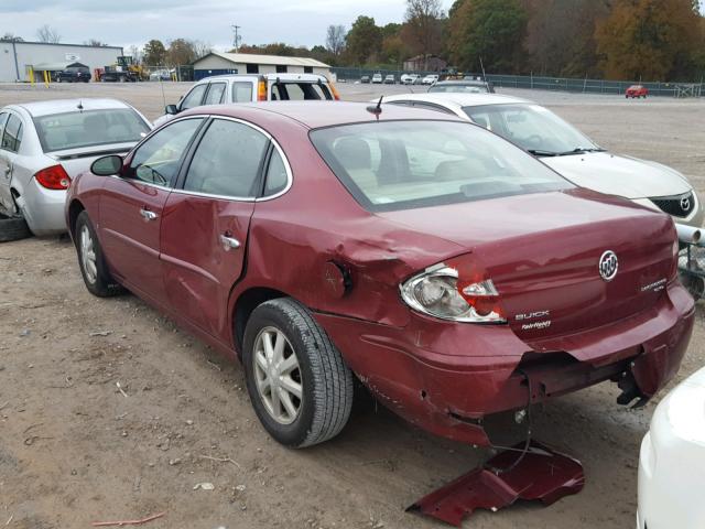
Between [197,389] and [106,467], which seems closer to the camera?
[106,467]

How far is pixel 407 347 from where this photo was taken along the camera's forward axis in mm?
2617

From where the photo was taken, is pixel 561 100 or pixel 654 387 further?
pixel 561 100

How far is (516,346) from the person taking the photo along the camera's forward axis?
254 centimetres

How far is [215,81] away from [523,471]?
421 inches

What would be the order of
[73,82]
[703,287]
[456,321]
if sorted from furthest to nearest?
1. [73,82]
2. [703,287]
3. [456,321]

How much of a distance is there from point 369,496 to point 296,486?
340mm

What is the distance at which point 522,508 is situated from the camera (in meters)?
2.89

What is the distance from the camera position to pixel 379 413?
12.3 ft

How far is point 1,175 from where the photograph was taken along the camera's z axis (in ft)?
27.6

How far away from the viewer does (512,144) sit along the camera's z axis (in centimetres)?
408

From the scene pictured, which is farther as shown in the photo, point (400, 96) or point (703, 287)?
point (400, 96)

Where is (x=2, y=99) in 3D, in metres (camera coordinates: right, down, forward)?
(-20.47, -9.64, 39.78)

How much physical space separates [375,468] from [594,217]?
153cm

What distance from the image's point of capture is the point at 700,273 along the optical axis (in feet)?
17.2

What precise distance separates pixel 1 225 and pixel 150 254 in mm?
4498

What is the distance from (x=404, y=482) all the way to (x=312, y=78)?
9.81m

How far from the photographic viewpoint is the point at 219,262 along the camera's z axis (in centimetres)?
357

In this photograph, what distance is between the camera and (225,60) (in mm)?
50344

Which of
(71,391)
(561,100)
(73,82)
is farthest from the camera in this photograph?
(73,82)

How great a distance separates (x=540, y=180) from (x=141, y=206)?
2.47m

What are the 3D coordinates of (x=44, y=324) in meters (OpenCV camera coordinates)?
(-2.33, 0.45, 5.14)

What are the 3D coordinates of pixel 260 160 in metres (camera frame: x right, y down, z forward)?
(-0.48, -0.54, 3.54)
